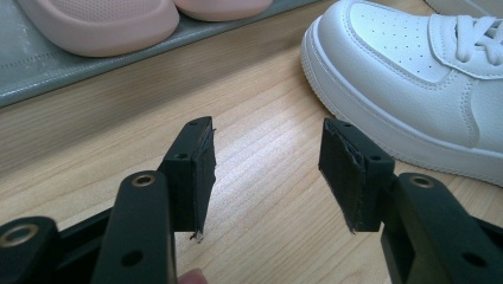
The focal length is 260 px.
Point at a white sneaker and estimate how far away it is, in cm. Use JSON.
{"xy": [403, 69], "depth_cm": 16.2}
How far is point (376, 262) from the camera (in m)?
0.151
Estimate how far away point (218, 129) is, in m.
0.174
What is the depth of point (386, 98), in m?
0.168
